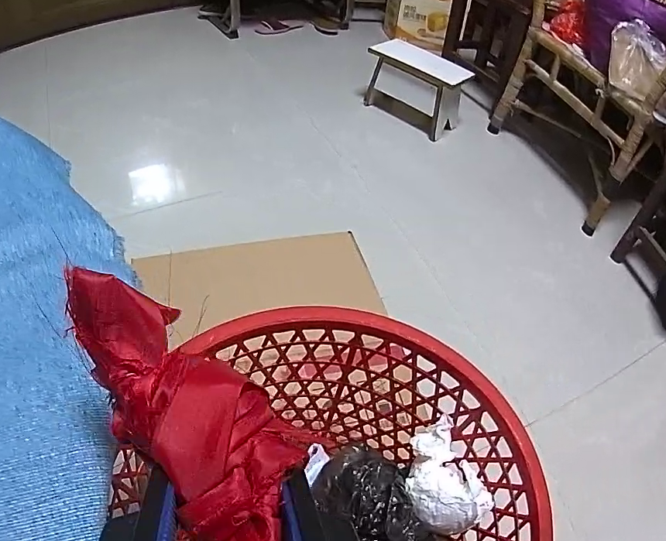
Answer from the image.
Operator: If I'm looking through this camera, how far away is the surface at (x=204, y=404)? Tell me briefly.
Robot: 11.1 cm or so.
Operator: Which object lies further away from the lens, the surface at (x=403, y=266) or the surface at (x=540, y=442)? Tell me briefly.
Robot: My answer is the surface at (x=403, y=266).
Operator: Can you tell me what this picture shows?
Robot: A gripper holds a bundle of shiny red fabric over a red plastic basket with crumpled bags in it, in a room with a pale tiled floor, a flat piece of cardboard, a small stool and some bamboo furniture.
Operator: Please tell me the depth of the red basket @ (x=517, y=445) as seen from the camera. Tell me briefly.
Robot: Its depth is about 23.9 cm.
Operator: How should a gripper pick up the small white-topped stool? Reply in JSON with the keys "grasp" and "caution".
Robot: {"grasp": "Close on opposite edges of the top, near the middle, and lift straight up", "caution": "Keep it level and clear of the furniture nearby so the legs don't knock anything"}
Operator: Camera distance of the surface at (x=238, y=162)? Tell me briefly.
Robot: It's roughly 127.0 cm from the lens.
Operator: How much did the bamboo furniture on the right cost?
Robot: Can't tell from the photo.
